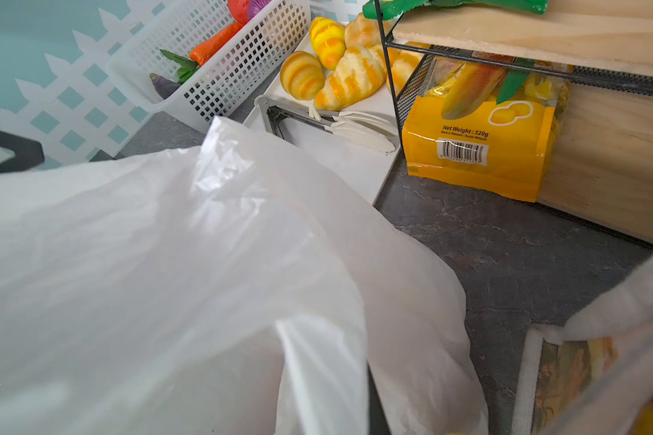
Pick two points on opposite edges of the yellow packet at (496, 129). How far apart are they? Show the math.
Physical span ≈ 13.3 cm
Opposite edges: (411, 110), (554, 143)
Span in pixels = sqrt((554 - 411)^2 + (143 - 110)^2) = 147 px
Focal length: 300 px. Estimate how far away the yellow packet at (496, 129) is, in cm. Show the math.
Distance from the camera = focal length * physical span / span in pixels = 300 * 13.3 / 147 = 27.1 cm
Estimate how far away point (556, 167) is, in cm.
31.1
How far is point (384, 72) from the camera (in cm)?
43.5
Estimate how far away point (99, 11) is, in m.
0.566
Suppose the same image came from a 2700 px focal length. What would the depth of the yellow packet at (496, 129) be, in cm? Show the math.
Distance from the camera = focal length * physical span / span in pixels = 2700 * 13.3 / 147 = 244.3 cm
